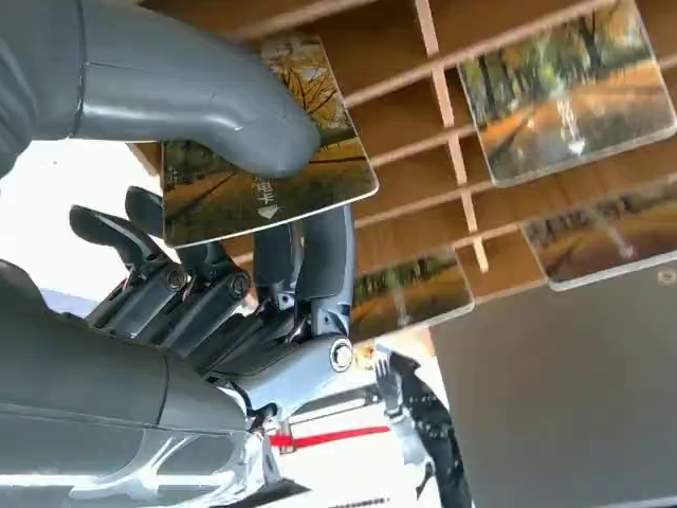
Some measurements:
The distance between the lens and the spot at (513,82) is 15 cm.
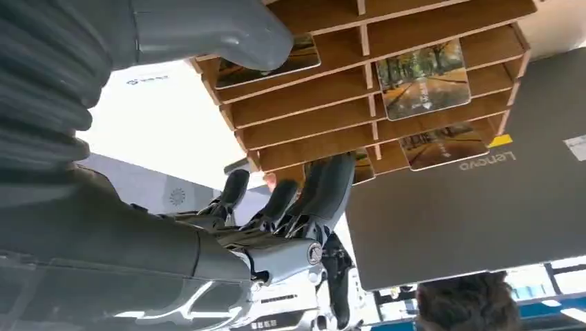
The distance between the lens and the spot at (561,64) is 39 cm.
